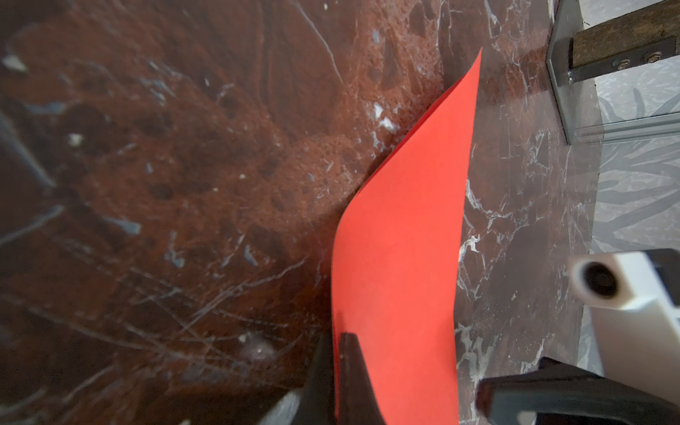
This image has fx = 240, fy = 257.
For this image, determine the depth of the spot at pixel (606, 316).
15.4 centimeters

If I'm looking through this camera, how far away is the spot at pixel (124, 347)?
6.1 centimeters

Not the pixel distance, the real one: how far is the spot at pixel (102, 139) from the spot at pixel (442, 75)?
15.7 centimeters

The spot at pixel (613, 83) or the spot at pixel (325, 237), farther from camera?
The spot at pixel (613, 83)

